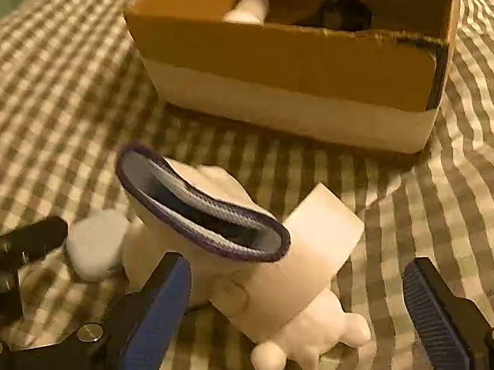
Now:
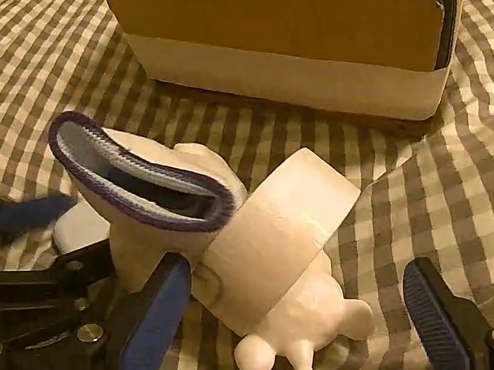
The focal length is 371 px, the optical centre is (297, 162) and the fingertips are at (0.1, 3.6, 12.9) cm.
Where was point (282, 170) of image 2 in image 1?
[305, 206]
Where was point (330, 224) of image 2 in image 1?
[343, 252]
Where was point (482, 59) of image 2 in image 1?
[469, 97]
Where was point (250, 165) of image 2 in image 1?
[255, 187]
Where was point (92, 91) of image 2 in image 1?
[107, 109]
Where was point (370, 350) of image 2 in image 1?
[360, 355]
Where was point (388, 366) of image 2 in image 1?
[378, 369]
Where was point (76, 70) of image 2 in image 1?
[90, 86]
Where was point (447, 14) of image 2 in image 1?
[439, 67]
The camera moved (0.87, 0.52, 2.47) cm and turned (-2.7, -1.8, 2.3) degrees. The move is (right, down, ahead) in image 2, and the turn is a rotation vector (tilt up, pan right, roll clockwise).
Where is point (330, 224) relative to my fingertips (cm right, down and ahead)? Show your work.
In image 1: (343, 252)
Lens distortion: too large to triangulate
Depth ≈ 13.3 cm
Right of the camera = (x − centre x) × depth / focal length = (330 − 297) × 13.3 / 371 = 1.2 cm
Down from the camera = (y − centre y) × depth / focal length = (224 − 162) × 13.3 / 371 = 2.2 cm
From the fingertips = (right, down, depth) − fingertips = (1.2, 2.2, 13.3) − (0.1, 3.6, 12.9) = (1.1, -1.4, 0.4) cm
Between the fingers? maybe
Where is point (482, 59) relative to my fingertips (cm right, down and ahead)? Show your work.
In image 1: (469, 97)
Lens distortion: too large to triangulate
Depth ≈ 23.6 cm
Right of the camera ≈ 13.3 cm
Down from the camera ≈ -7.4 cm
From the fingertips = (right, down, depth) − fingertips = (13.3, -7.4, 23.6) − (0.1, 3.6, 12.9) = (13.2, -11.0, 10.7) cm
Between the fingers? no
